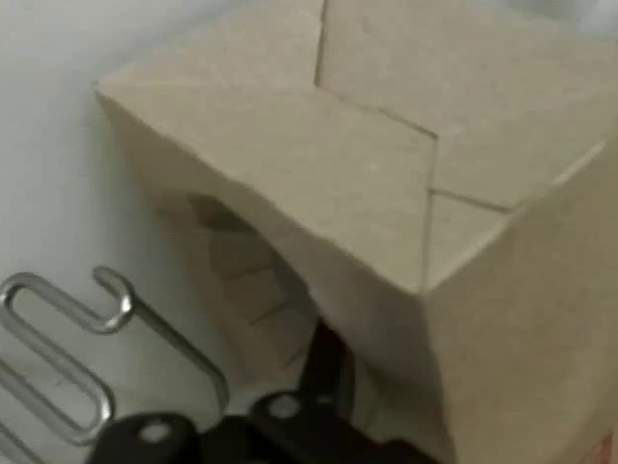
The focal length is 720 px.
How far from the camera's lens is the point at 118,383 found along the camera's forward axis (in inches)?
9.06

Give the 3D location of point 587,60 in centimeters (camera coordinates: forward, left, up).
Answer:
(13.7, -5.4, 3.4)

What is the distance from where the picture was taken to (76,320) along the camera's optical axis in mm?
201

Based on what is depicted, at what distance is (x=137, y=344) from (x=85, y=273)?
0.031 m

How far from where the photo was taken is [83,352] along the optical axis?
21.8 centimetres

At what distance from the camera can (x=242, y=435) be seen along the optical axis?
11.5 cm

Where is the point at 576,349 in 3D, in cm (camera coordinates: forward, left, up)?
(14.3, -5.5, -2.4)

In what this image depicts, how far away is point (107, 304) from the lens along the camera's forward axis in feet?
0.704

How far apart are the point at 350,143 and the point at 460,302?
0.039 metres

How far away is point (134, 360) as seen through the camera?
0.751 ft

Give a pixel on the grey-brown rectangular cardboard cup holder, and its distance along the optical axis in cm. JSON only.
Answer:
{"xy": [500, 249], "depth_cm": 11.5}

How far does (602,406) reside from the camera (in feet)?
0.532

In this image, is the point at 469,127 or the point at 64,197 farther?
the point at 64,197

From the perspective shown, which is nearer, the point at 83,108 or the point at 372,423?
the point at 372,423

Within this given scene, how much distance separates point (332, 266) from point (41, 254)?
0.102m

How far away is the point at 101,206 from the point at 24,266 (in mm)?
24

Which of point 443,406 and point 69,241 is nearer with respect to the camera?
point 443,406

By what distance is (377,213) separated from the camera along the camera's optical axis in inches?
4.81
